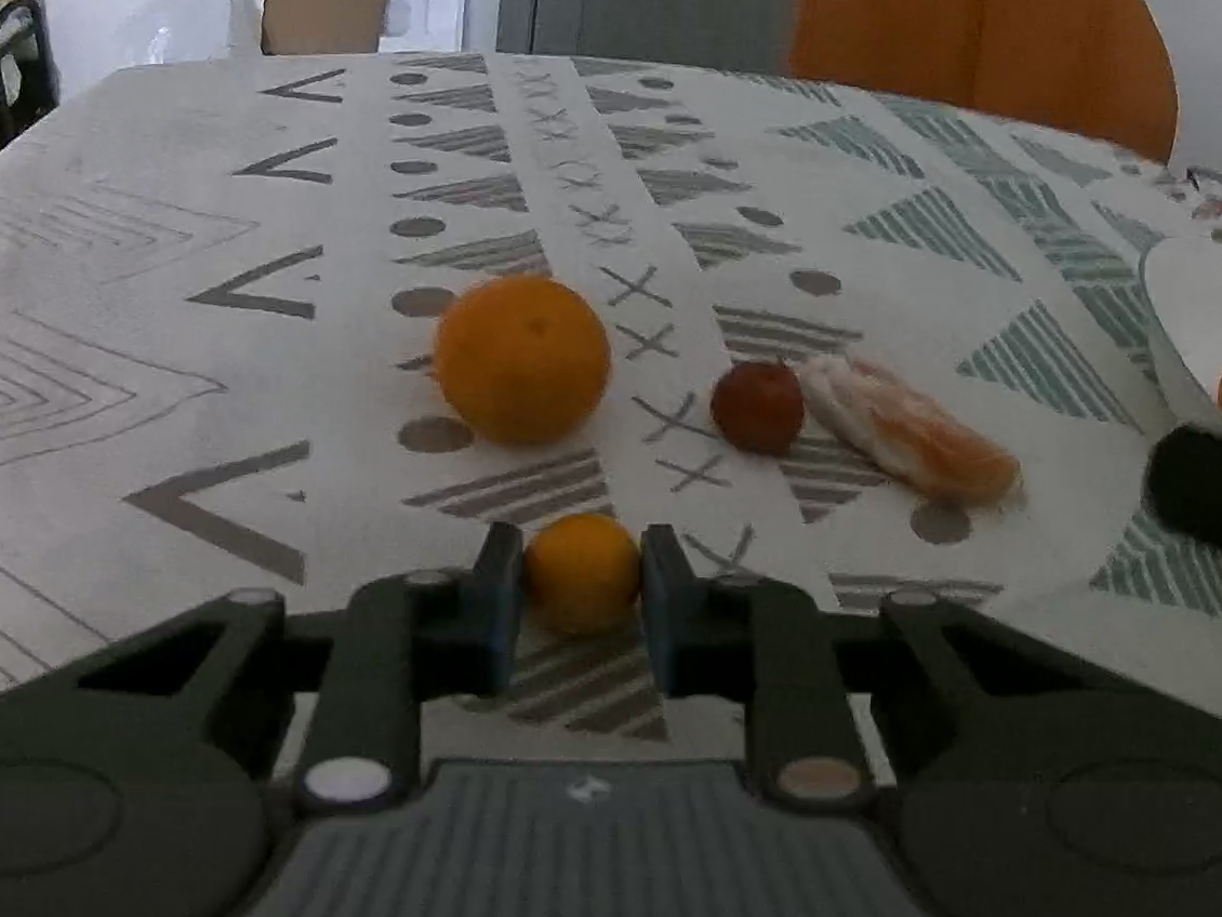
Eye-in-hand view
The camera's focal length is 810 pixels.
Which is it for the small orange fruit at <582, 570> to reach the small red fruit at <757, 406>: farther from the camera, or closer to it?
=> farther
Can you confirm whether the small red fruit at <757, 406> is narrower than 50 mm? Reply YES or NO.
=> YES
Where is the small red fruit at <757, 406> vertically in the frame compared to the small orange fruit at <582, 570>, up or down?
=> up
